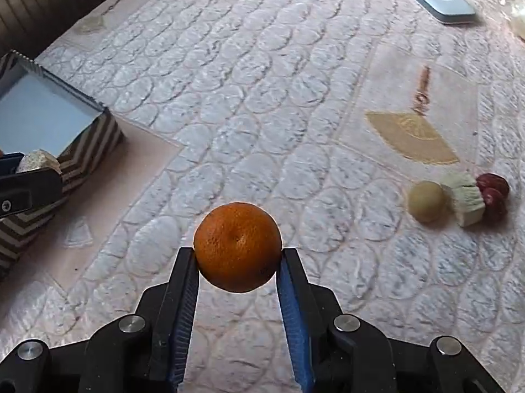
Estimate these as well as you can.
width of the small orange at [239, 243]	3.0 centimetres
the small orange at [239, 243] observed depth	11.1 centimetres
